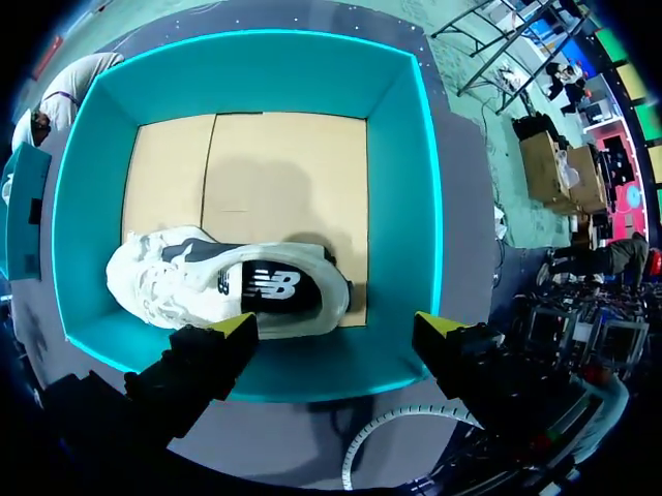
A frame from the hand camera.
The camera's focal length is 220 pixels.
- between the surface at column 174, row 267 and the surface at column 476, row 296 which is further from camera
= surface at column 476, row 296
- What is the depth value of the surface at column 501, row 221? Give it in cm. Leave out the unit.
= 127.4
- From this vantage point, how far off is the surface at column 405, row 123? Give it in cm. Leave out the unit.
= 17.7
- For this image, determine the depth of the surface at column 461, row 275. Give it in cm. Leave out the unit.
= 31.9
- Calculate the distance from the surface at column 266, row 140 to the surface at column 501, row 221. Give it in cm. Leave out the unit.
= 166.1
- distance camera the surface at column 349, row 230
Give it in cm. Leave out the unit.
= 26.9
- The surface at column 266, row 140 — depth? Give it in cm. Leave out the unit.
= 24.7
